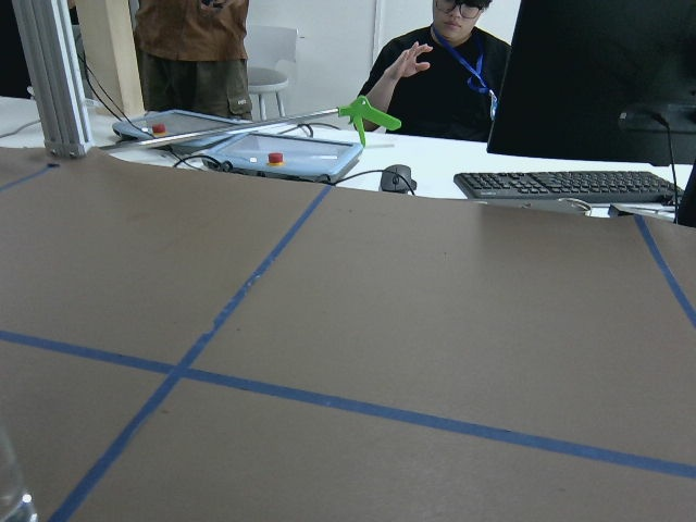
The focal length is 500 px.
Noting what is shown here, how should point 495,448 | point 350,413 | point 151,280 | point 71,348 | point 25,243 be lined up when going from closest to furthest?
point 495,448 < point 350,413 < point 71,348 < point 151,280 < point 25,243

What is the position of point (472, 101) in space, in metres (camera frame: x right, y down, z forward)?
(0.380, -0.487, 1.551)

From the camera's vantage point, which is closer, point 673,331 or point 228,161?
point 673,331

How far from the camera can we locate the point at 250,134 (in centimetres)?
118.5

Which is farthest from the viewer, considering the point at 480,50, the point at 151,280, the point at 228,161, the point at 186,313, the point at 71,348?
the point at 480,50

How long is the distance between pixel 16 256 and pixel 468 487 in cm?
47.2

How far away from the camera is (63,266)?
485 millimetres

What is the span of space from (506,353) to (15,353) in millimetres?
374

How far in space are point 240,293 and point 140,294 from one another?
88 mm

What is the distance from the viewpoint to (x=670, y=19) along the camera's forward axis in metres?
0.641

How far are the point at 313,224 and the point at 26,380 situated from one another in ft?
1.080

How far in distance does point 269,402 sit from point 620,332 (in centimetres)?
30.2

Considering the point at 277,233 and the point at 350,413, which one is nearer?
the point at 350,413

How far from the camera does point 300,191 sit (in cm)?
68.6

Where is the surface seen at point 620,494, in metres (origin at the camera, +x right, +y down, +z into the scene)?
(0.157, 0.136, 0.290)

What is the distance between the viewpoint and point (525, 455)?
31.2cm

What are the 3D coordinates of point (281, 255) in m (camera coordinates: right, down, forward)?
(-0.071, -0.005, 0.525)

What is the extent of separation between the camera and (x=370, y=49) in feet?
7.824

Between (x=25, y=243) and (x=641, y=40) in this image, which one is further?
(x=641, y=40)

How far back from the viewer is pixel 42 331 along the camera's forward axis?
39.8 centimetres

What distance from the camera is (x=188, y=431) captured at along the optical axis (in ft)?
1.040

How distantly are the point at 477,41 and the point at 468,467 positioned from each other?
149.7 cm

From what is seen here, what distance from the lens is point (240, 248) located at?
0.534m
